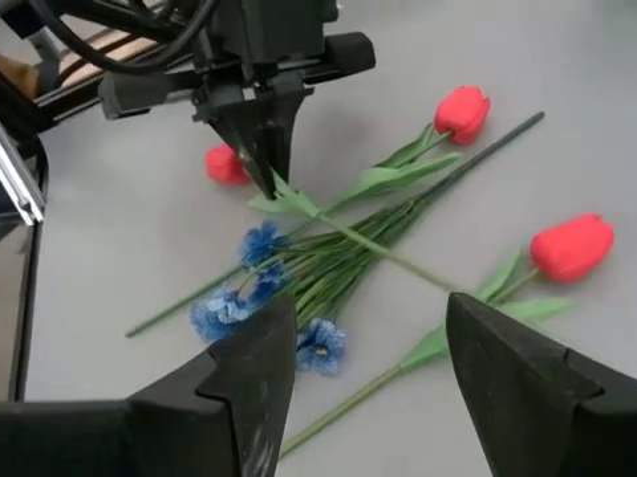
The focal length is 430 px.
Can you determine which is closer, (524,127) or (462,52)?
(524,127)

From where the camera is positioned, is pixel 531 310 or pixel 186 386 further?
pixel 531 310

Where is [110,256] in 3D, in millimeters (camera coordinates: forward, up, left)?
(381, -16, 183)

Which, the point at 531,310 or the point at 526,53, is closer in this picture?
the point at 531,310

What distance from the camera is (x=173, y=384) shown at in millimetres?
62

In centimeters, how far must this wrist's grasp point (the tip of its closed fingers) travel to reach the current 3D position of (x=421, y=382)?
16.7

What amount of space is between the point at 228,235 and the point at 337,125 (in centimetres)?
13.5

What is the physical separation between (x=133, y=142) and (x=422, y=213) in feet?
1.024

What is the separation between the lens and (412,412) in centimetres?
24.7

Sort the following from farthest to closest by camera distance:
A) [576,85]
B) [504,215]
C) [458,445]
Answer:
[576,85] → [504,215] → [458,445]

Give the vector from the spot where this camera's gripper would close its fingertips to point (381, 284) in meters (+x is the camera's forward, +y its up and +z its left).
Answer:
(0.184, -0.012, -0.029)

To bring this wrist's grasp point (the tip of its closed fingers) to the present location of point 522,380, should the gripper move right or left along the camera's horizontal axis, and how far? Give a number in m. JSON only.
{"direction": "right", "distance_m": 0.019}

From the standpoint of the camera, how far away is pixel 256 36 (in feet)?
0.771

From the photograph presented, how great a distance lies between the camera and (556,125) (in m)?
0.314

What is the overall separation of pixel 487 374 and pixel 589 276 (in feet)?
0.718

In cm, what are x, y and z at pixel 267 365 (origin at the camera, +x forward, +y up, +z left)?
(7.3, -2.2, 0.9)

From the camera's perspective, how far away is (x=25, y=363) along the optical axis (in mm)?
350

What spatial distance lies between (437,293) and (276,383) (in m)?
0.216

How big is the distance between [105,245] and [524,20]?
0.426 meters

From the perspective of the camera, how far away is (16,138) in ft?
1.543

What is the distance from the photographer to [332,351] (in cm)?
26.7

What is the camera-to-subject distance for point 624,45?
33.2 cm

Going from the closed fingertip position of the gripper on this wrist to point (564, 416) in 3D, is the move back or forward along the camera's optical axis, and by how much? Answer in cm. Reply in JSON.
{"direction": "back", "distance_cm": 5.0}

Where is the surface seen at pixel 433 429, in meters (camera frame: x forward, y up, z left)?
(0.240, -0.109, -0.065)

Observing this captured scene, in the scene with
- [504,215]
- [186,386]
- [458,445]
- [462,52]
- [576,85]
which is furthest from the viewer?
[462,52]

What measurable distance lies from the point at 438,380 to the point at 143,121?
0.394 meters

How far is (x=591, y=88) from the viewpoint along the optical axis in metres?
0.322
